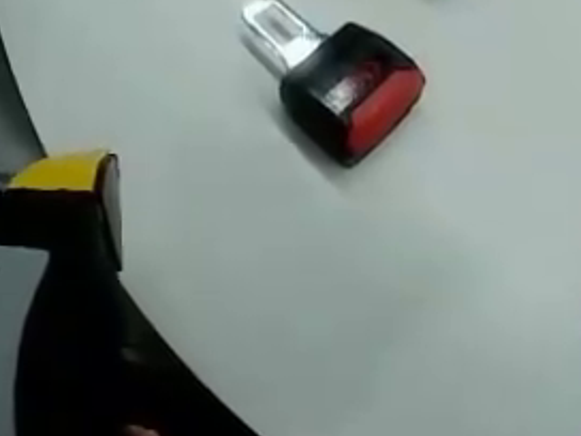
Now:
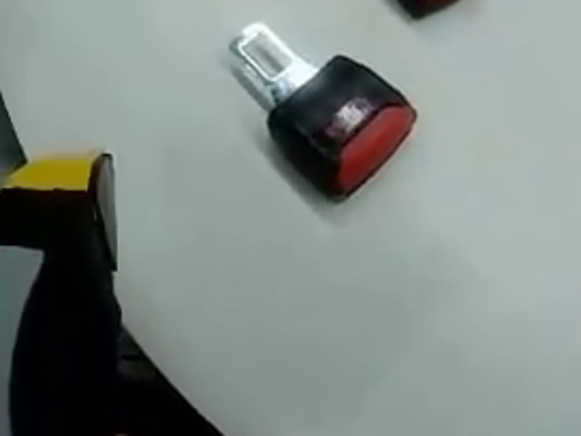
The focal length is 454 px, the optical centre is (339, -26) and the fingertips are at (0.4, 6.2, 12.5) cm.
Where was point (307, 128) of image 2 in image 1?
[319, 92]
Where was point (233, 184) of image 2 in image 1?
[244, 152]
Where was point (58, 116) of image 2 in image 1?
[70, 92]
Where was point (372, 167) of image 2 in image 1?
[383, 132]
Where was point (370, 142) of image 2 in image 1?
[381, 105]
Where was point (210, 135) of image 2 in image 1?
[221, 104]
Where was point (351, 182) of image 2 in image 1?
[362, 147]
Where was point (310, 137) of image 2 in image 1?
[323, 100]
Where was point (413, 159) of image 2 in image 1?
[422, 126]
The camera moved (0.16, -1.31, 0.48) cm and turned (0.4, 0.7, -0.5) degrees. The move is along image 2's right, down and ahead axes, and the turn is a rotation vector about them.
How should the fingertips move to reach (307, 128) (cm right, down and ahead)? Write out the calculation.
Match in image 1: (319, 92)
Lens distortion: too large to triangulate
Depth by eye ≈ 17.9 cm
Right of the camera ≈ -1.3 cm
Down from the camera ≈ 6.3 cm
Offset = (right, down, depth) − fingertips = (-1.3, 6.3, 17.9) − (0.4, 6.2, 12.5) = (-1.7, 0.1, 5.4) cm
Would the fingertips close on that exact spot? no
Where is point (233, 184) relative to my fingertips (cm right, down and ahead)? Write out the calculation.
Match in image 1: (244, 152)
Lens distortion: too large to triangulate
Depth by eye ≈ 17.9 cm
Right of the camera ≈ -4.6 cm
Down from the camera ≈ 9.2 cm
Offset = (right, down, depth) − fingertips = (-4.6, 9.2, 17.9) − (0.4, 6.2, 12.5) = (-5.0, 3.0, 5.4) cm
Would the fingertips close on that exact spot? no
